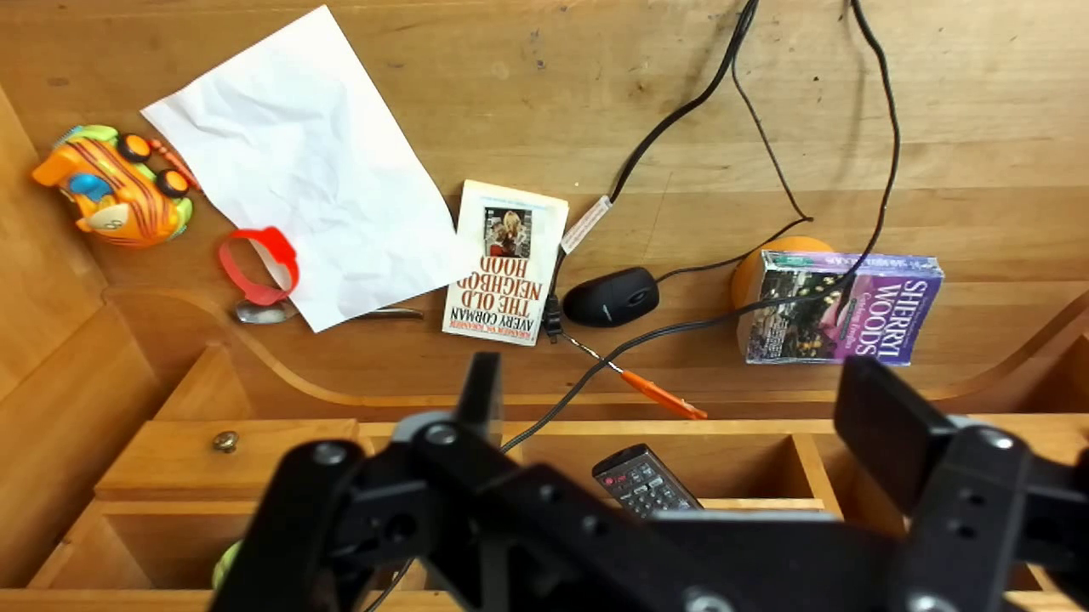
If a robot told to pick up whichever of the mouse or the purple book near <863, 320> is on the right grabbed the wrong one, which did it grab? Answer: the mouse
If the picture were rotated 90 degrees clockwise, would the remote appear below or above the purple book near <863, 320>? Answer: above
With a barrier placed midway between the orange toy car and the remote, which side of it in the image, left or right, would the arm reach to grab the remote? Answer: right
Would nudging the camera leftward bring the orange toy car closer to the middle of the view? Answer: yes
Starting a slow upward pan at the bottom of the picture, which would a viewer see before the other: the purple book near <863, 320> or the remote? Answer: the remote
